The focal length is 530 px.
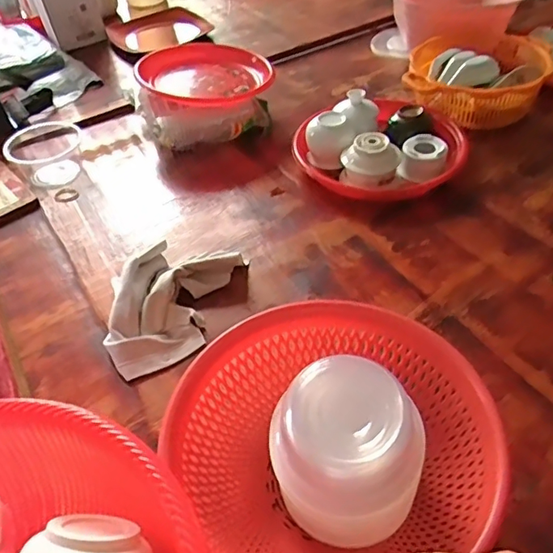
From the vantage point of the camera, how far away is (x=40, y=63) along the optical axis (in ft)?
3.427

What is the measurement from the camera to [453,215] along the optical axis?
0.722m

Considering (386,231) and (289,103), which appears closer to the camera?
(386,231)

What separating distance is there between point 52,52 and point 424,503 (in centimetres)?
107.0

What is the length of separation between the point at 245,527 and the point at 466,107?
669 millimetres

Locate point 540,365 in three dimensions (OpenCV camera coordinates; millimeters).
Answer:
(275, 92, 554)

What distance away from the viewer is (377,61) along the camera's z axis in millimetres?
1041

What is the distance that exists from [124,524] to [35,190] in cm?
56.3

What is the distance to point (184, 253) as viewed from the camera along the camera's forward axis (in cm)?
69.9

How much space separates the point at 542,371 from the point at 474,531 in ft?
0.747

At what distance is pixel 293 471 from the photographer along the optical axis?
0.383 m

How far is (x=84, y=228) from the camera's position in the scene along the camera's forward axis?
749 millimetres

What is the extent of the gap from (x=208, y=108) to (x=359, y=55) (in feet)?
1.334

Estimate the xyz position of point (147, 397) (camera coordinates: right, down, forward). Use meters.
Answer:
(-0.133, 0.125, 0.549)

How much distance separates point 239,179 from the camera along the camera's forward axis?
807mm

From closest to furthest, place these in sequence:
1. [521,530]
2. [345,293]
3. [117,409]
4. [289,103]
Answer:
[521,530] < [117,409] < [345,293] < [289,103]

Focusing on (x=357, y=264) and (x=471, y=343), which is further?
(x=357, y=264)

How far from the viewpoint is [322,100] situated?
3.050ft

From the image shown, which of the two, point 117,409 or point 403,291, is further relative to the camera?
point 403,291

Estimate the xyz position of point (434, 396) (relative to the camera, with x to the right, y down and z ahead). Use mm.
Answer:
(141, 107, 475)

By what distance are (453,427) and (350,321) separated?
128 mm

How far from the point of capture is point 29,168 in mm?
860

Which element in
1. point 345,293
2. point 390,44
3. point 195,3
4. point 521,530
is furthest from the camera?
point 195,3
